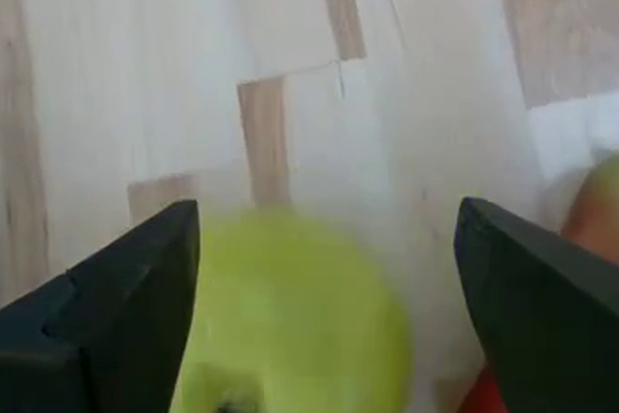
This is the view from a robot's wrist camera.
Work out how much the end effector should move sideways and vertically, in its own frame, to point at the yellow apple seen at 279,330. 0.4 inches to the left / 2.4 inches down
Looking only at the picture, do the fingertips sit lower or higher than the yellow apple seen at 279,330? higher
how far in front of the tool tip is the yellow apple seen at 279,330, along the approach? around 1.8 inches
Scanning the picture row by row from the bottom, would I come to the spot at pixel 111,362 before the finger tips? yes
